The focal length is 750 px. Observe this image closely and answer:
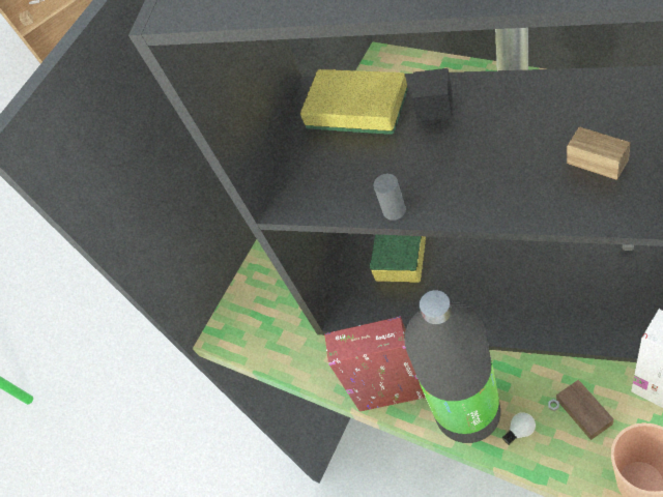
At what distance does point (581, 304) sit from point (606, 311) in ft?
0.11

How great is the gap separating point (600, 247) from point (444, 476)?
0.84 m

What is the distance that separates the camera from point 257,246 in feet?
4.04

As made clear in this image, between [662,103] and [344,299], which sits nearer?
[662,103]

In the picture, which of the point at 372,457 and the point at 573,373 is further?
the point at 372,457

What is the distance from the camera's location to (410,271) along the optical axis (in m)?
1.08

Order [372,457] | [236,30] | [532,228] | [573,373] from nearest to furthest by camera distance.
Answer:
[236,30] < [532,228] < [573,373] < [372,457]

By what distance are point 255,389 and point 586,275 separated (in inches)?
25.05

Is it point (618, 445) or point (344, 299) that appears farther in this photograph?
point (344, 299)

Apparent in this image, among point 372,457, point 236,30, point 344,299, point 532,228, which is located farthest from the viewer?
point 372,457

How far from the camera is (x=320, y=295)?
1.09 meters

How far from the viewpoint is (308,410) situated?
160.5cm

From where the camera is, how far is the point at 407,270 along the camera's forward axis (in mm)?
1079

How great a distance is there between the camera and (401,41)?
138.1cm

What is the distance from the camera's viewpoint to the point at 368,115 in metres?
0.87

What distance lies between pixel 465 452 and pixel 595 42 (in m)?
0.67

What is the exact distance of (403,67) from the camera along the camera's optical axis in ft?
4.47

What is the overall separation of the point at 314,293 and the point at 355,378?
165 millimetres

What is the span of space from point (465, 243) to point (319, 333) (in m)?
0.26

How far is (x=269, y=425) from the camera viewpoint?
1.46 metres

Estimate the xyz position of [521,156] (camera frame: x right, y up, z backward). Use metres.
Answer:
(0.209, 0.101, -0.820)

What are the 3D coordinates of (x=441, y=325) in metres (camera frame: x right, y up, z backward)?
(0.111, -0.078, -0.751)

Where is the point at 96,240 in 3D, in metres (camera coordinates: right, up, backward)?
(-0.288, 0.010, -0.917)
